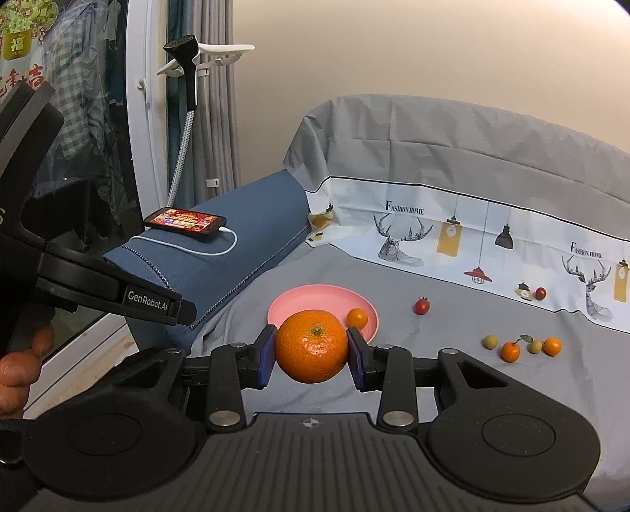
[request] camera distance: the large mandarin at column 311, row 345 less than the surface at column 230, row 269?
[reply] Yes
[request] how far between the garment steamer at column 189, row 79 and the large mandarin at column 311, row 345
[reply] 97.2 cm
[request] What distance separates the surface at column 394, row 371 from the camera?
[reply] 8.1 cm
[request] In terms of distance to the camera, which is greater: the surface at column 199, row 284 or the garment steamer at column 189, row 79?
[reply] The garment steamer at column 189, row 79
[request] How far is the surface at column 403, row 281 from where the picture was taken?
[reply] 67.4 cm
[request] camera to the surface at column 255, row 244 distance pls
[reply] 61.8 cm
